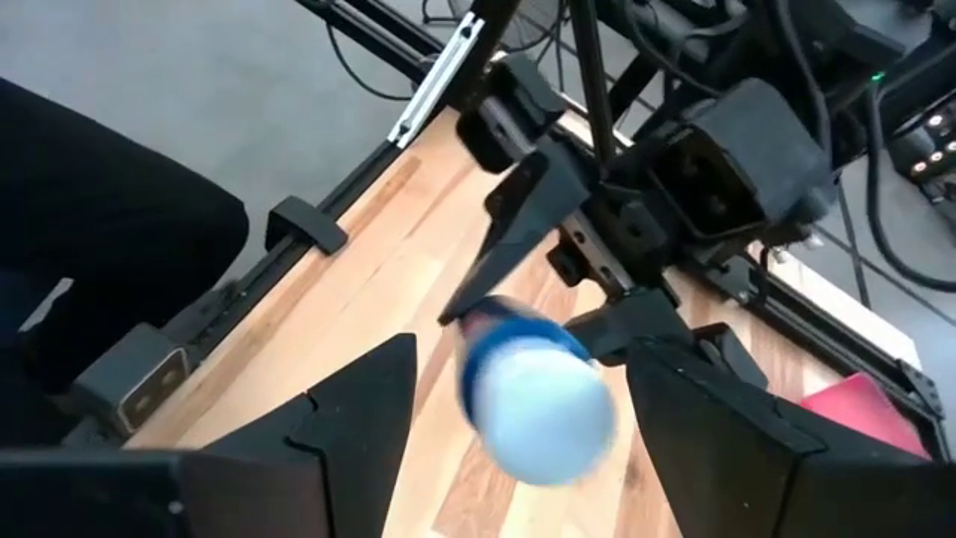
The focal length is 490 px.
camera depth of the cap at (522, 392):
9.3 centimeters.
TCP lateral offset to the cap at (522, 392):
Left by 0.2 centimeters.
